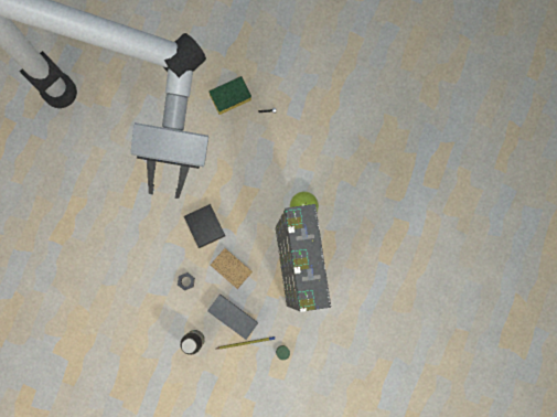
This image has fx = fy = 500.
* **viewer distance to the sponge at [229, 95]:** 1.264 meters
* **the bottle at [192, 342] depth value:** 1.052 meters
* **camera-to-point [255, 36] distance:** 1.321 meters
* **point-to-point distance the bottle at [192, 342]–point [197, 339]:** 0.035 meters
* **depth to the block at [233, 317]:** 1.157 meters
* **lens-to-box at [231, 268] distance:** 1.198 meters
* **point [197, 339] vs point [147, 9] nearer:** Point [197, 339]
